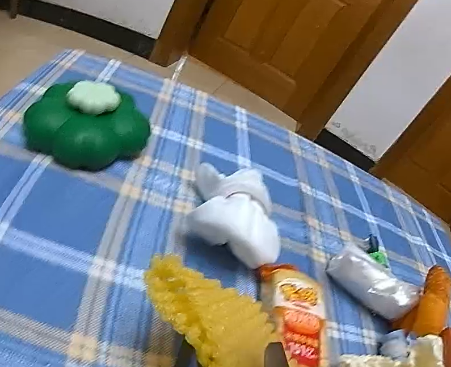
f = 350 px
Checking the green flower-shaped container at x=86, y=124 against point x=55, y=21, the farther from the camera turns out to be point x=55, y=21.
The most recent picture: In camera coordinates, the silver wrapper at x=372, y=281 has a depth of nine inches.
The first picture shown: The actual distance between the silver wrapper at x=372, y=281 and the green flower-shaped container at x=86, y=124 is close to nine inches.
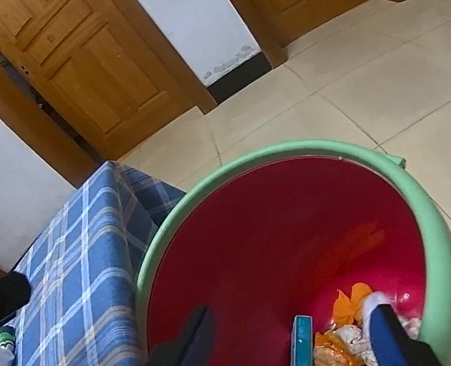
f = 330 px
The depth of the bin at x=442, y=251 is five inches.
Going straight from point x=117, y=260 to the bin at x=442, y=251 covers ten inches.
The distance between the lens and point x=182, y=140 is seventy inches.
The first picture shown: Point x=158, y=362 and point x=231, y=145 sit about nine inches from each other.
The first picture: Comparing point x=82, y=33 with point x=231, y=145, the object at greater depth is point x=82, y=33.
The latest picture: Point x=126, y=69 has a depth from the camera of seventy-three inches.
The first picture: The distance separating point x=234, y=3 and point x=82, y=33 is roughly thirty-four inches.
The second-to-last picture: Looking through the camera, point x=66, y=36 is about sixty-seven inches away.
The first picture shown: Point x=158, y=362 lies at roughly six inches from the camera.
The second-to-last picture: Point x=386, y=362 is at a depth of seven inches.
